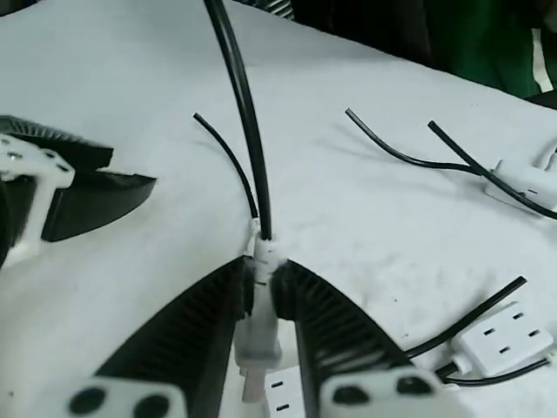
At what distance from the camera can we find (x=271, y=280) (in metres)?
0.131

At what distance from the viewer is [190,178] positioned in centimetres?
34.5

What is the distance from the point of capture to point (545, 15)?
42.1 cm

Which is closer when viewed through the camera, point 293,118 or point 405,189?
point 405,189

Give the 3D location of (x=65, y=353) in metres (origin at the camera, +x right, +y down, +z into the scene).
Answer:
(-0.142, 0.092, 0.253)

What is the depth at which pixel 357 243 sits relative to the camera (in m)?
0.301

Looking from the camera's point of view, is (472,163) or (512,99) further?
(512,99)

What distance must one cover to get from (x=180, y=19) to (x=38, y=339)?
425 millimetres

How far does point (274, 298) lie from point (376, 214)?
0.202 m

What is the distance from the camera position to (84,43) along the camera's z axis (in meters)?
0.486

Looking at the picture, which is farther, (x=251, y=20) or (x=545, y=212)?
(x=251, y=20)

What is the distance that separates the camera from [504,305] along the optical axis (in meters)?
0.267

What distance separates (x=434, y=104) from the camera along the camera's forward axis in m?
0.401

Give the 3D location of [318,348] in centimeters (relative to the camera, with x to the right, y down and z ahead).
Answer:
(0.7, 3.2, 9.0)

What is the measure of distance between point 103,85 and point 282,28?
0.748 feet

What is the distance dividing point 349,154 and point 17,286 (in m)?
0.283

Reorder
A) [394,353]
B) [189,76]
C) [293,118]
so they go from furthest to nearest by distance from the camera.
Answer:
[189,76], [293,118], [394,353]

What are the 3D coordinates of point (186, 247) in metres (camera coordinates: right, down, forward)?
(-0.077, 0.029, 0.301)

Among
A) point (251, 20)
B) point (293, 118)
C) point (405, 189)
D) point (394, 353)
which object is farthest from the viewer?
point (251, 20)

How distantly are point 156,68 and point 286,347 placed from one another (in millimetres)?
353

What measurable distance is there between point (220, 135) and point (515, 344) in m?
0.290

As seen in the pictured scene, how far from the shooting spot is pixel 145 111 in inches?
15.85

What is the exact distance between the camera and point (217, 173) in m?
0.348
